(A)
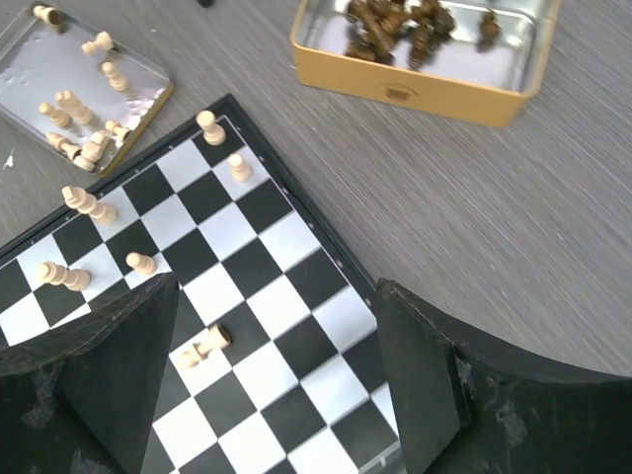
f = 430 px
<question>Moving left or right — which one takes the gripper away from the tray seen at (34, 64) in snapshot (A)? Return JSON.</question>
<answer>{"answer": "right"}</answer>
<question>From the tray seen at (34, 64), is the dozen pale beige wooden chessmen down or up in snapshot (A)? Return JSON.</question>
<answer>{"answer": "down"}</answer>
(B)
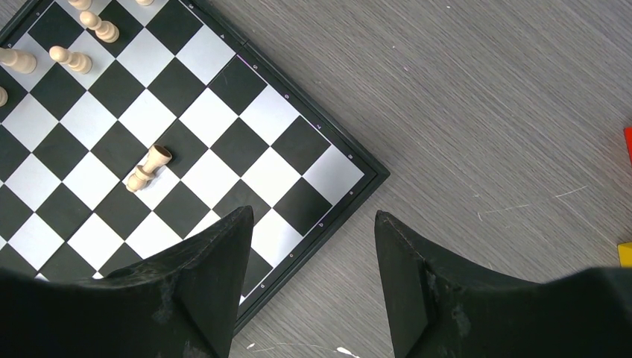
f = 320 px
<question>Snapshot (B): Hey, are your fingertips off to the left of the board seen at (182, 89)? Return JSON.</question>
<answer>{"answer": false}</answer>
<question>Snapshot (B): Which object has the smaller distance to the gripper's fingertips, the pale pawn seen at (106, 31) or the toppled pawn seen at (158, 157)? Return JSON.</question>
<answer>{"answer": "toppled pawn"}</answer>
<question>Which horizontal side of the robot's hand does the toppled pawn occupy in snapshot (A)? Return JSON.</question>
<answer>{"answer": "left"}</answer>
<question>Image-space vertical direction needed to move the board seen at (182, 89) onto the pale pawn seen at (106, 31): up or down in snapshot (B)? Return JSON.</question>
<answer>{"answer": "up"}</answer>
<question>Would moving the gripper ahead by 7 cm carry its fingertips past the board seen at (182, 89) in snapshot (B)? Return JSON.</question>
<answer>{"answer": false}</answer>
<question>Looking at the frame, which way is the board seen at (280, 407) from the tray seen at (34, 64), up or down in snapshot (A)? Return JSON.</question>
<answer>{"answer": "down"}</answer>
